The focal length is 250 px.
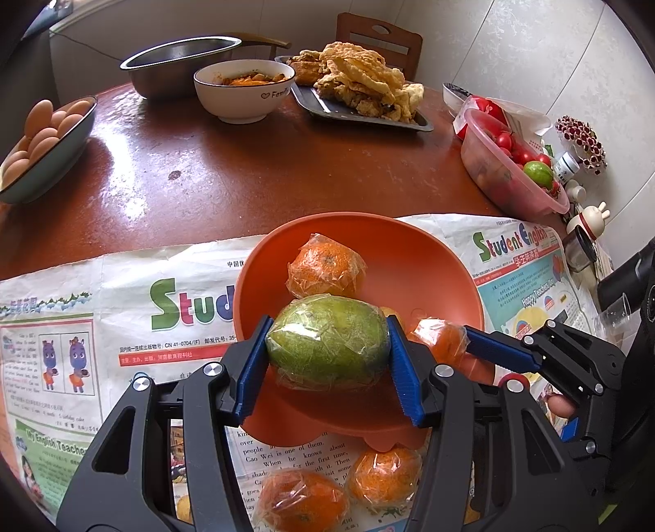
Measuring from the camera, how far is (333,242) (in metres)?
0.137

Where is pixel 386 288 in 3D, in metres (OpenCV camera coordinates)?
(0.040, 0.018, 0.168)

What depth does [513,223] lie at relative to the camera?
0.246 meters

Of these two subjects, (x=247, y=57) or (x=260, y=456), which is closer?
(x=260, y=456)

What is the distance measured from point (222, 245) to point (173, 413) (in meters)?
0.113

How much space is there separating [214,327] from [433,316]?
0.143 m

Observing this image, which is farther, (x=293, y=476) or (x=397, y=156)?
(x=397, y=156)

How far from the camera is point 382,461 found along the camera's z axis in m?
0.090

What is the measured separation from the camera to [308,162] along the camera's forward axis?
0.226 metres

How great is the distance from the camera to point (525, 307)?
199 millimetres

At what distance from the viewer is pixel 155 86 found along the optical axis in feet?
0.684

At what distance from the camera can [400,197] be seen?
23.0 centimetres

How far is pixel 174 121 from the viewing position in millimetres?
227

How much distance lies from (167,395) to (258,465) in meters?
0.072

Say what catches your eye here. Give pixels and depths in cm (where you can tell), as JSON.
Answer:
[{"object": "newspaper", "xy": [82, 327]}, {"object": "wrapped orange", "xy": [326, 266], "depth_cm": 12.5}, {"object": "green plastic-wrapped fruit", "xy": [328, 342], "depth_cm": 8.9}, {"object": "steel basin", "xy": [180, 61]}, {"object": "white bowl", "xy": [246, 90], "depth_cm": 18.7}, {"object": "round brown table", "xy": [246, 164], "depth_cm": 20.7}]

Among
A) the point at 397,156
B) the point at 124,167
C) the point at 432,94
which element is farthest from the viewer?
the point at 432,94

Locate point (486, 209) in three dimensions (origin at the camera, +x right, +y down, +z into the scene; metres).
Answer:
(0.198, -0.066, 0.265)

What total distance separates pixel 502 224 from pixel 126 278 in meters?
0.354
